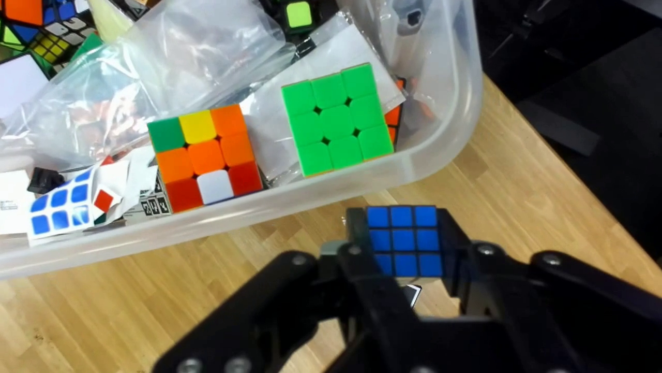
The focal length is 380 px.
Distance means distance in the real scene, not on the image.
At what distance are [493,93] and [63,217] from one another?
0.456 metres

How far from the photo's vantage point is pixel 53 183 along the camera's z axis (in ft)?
1.095

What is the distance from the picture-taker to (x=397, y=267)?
0.478ft

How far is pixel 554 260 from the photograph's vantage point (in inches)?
4.66

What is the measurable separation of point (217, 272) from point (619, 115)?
123.2 cm

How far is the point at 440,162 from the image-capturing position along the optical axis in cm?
18.3

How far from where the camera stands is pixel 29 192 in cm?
34.4

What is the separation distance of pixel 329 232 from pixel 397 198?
0.094 m

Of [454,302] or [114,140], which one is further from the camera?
[454,302]

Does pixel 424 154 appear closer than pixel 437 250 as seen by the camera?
No

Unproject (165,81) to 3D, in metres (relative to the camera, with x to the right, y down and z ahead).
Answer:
(-0.134, -0.087, 0.308)

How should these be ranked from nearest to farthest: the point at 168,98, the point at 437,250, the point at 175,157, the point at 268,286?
the point at 268,286, the point at 437,250, the point at 175,157, the point at 168,98

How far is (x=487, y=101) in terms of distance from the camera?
45.1cm

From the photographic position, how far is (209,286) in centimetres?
47.0

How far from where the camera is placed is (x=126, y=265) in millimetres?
476

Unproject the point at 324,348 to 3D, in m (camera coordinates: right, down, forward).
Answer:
(-0.008, 0.199, 0.470)

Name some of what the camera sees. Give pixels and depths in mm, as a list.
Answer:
- wooden table (517, 171): 447 mm

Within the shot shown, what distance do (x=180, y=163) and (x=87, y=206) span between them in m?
0.139
